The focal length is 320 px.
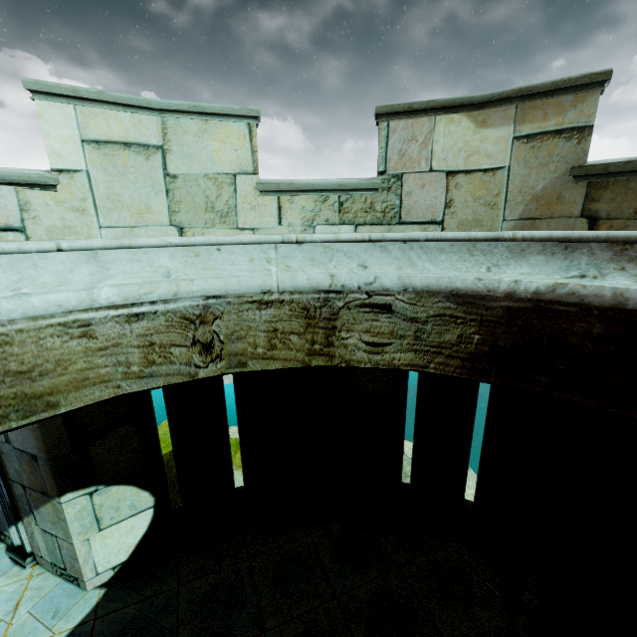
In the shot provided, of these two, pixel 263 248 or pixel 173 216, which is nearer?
pixel 263 248

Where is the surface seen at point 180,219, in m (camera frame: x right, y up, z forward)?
(-1.65, 1.18, 3.80)

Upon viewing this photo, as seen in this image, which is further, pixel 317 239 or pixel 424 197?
pixel 424 197

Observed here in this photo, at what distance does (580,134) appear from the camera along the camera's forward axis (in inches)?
123

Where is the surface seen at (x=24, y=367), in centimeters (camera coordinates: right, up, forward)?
(-108, -18, 117)

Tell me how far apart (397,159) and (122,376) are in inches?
147

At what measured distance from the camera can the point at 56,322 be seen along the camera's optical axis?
1.20m

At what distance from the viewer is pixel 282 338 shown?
1.59 meters

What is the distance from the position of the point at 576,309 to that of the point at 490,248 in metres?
0.39

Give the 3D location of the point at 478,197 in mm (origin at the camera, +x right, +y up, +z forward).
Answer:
(1850, 1400, 3688)

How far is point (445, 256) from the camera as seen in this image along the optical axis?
1.45 m

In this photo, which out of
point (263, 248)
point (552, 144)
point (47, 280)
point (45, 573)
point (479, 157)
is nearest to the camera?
point (47, 280)

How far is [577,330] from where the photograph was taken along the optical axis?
1.23 m

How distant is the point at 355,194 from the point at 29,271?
3.51m

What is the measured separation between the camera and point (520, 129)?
11.0 ft

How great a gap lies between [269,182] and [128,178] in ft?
5.02

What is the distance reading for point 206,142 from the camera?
367 cm

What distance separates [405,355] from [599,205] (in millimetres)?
3134

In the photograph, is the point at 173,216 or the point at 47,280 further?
the point at 173,216

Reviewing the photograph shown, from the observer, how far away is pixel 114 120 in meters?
3.30

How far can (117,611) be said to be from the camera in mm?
3967

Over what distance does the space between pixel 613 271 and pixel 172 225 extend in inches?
156

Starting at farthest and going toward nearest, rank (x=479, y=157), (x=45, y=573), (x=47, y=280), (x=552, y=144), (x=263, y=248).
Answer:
(x=45, y=573), (x=479, y=157), (x=552, y=144), (x=263, y=248), (x=47, y=280)
